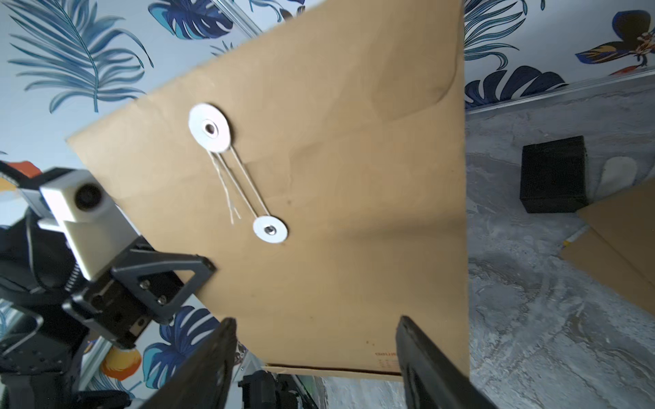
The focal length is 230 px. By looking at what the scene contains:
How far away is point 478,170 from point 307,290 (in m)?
0.48

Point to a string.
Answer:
(236, 183)

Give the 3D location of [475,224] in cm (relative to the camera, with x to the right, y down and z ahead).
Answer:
(30.6, 4.4, 44.1)

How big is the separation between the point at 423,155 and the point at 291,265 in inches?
4.51

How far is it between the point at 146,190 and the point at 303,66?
139 millimetres

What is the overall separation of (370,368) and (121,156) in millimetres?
279

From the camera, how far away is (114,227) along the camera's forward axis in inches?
8.41

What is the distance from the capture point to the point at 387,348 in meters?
0.21

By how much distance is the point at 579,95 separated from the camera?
42.6 cm

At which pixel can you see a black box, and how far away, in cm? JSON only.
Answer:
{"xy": [553, 173], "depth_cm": 35.2}

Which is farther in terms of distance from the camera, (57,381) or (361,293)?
(57,381)

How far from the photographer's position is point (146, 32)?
1.914 feet

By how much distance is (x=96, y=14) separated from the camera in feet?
1.75

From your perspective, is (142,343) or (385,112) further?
(142,343)

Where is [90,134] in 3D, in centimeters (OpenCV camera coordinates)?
(-14.8, -4.0, 14.9)

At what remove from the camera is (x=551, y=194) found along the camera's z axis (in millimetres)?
342

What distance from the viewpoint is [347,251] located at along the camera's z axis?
0.15m

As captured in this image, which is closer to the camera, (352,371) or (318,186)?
(318,186)

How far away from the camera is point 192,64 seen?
640 millimetres
